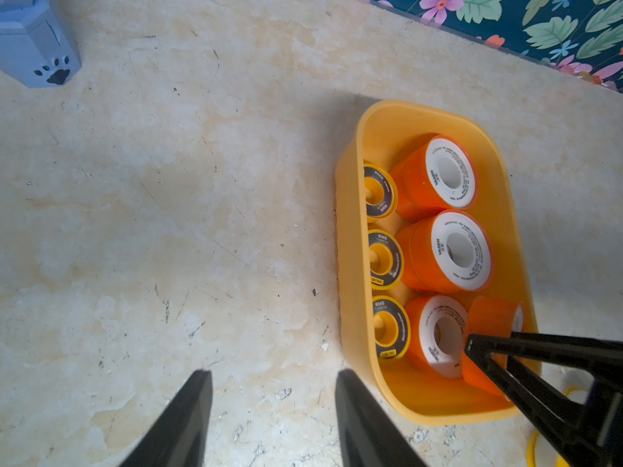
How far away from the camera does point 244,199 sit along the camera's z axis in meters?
0.243

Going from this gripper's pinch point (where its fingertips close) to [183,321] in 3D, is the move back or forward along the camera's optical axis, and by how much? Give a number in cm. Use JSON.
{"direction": "forward", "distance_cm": 10.7}

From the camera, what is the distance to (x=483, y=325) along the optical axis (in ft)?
0.725

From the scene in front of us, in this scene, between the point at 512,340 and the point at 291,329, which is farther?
the point at 291,329

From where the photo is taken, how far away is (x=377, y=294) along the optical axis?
26.8cm

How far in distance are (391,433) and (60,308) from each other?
230 millimetres

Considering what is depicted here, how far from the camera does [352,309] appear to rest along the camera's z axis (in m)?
0.221

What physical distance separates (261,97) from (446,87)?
0.271 meters

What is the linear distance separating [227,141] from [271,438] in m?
0.249

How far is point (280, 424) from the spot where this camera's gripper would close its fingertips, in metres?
0.153

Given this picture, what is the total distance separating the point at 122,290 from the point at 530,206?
0.494m

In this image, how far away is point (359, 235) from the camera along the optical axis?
20.7cm

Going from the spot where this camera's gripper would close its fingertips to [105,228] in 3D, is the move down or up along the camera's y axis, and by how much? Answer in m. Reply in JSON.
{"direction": "up", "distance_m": 0.055}

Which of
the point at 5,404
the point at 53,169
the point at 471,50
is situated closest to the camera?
the point at 5,404

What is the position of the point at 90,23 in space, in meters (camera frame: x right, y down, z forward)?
(-0.211, -0.189, 0.225)

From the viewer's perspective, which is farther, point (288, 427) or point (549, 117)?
point (549, 117)

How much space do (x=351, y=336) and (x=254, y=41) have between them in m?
0.307

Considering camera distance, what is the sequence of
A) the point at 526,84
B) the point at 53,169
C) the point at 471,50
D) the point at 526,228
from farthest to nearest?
the point at 526,84 → the point at 471,50 → the point at 526,228 → the point at 53,169

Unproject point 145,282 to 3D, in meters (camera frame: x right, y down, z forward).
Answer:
(-0.135, 0.037, 0.196)

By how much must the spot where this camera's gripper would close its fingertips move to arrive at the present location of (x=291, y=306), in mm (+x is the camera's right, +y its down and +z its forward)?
(-7, 11, 143)

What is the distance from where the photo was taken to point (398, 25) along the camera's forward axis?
0.386 m

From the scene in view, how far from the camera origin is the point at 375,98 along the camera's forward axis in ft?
1.105

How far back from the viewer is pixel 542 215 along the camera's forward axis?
399 millimetres

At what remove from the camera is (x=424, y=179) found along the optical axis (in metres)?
0.264

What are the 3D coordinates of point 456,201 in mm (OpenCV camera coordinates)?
(136, -29, 270)

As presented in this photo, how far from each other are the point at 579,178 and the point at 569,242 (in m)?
0.113
